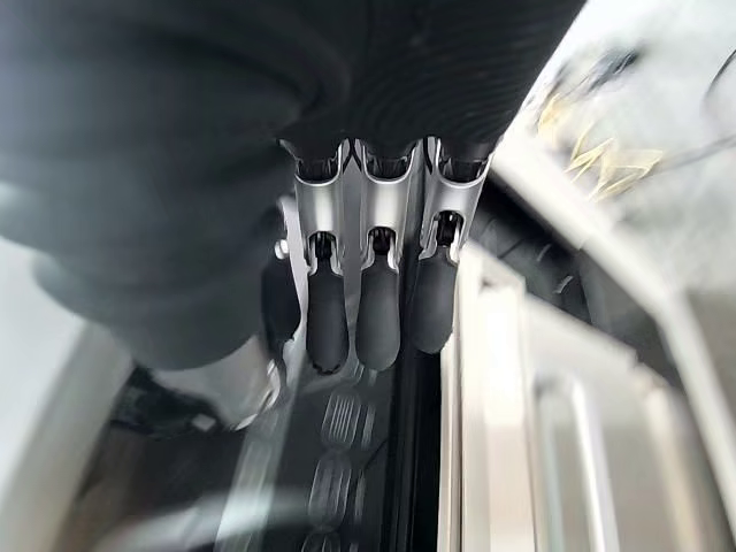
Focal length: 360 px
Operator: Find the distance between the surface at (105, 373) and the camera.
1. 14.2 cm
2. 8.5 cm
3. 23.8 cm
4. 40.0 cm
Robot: 1. 14.2 cm
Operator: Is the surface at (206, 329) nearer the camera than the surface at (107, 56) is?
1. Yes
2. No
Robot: 2. No
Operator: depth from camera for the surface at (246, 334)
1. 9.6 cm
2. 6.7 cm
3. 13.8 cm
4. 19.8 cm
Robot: 1. 9.6 cm
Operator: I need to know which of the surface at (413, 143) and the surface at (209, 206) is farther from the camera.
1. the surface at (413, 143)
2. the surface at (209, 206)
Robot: 1. the surface at (413, 143)
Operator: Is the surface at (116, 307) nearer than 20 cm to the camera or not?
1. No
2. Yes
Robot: 2. Yes
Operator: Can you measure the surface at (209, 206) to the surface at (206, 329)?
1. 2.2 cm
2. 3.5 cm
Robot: 2. 3.5 cm
